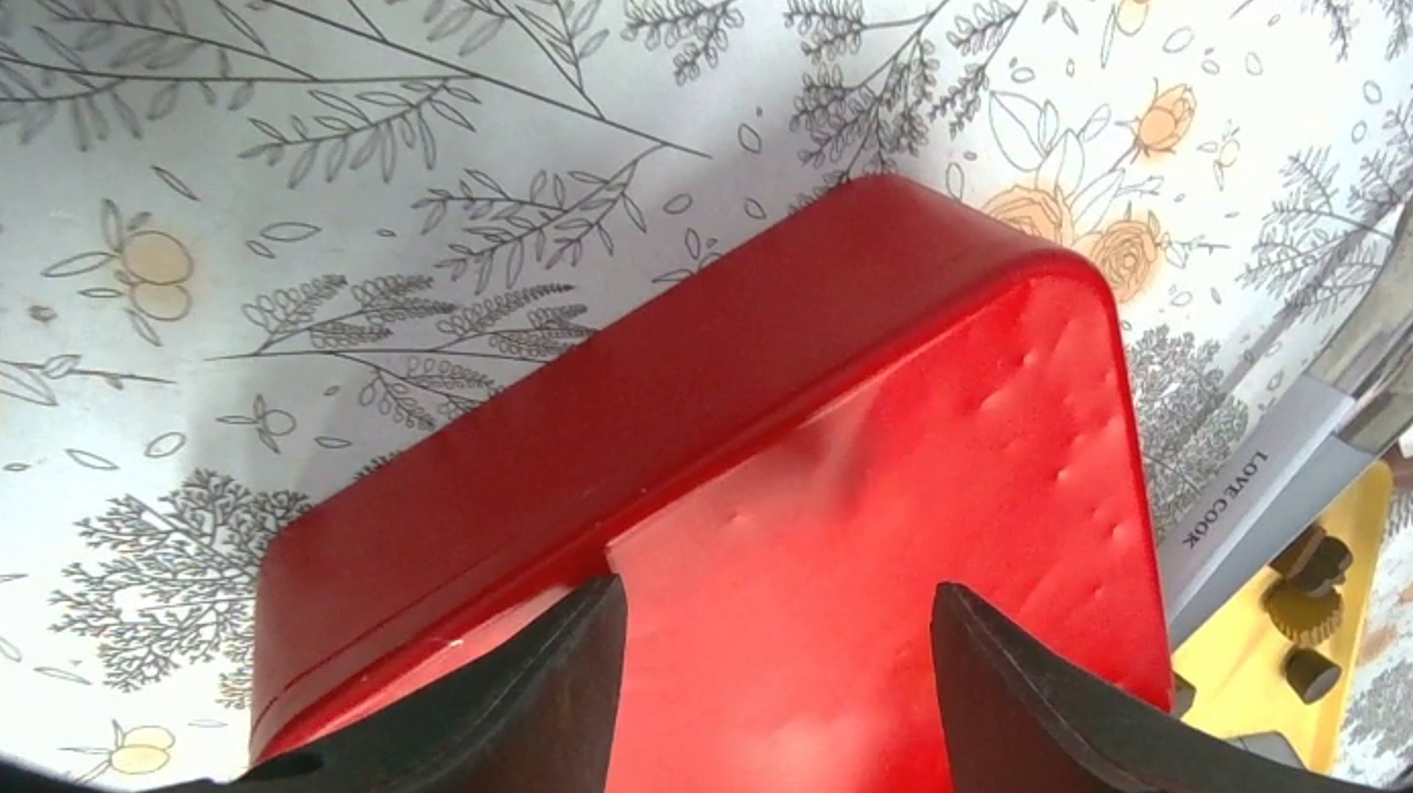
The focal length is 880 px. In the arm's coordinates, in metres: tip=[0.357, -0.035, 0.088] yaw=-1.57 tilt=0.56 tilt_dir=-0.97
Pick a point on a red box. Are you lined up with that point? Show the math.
Red box: pixel (830, 437)
Where the gripper would land: (755, 563)
Offset right in the image: about 0.015 m
Offset up in the image: about 0.022 m
Image right, in the arm's axes = (cos(yaw), sin(yaw)) = (cos(-1.57), sin(-1.57)) = (0.001, -1.000)
Image up, in the arm's axes = (-sin(yaw), cos(yaw)) = (1.000, 0.001)
Move = offset right * image right + offset up * image up = 0.015 * (0.001, -1.000) + 0.022 * (1.000, 0.001) = (0.022, -0.015) m
Goal = tip + move = (0.357, -0.035) + (0.022, -0.015) = (0.379, -0.050) m
Length of the move = sqrt(0.022^2 + (-0.015)^2) = 0.027 m
Lined up (within 0.02 m)? 0.027 >= 0.02, so no
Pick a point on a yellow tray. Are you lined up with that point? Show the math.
Yellow tray: pixel (1244, 706)
Where the gripper would land: (755, 563)
Offset right in the image: about 0.303 m
Offset up in the image: about -0.241 m
Image right, in the arm's axes = (cos(yaw), sin(yaw)) = (cos(-1.57), sin(-1.57)) = (0.001, -1.000)
Image up, in the arm's axes = (-sin(yaw), cos(yaw)) = (1.000, 0.001)
Move = offset right * image right + offset up * image up = 0.303 * (0.001, -1.000) + (-0.241) * (1.000, 0.001) = (-0.241, -0.303) m
Goal = tip + move = (0.357, -0.035) + (-0.241, -0.303) = (0.116, -0.338) m
Length of the move = sqrt((-0.241)^2 + (-0.303)^2) = 0.387 m
Lined up (within 0.02 m)? 0.387 >= 0.02, so no
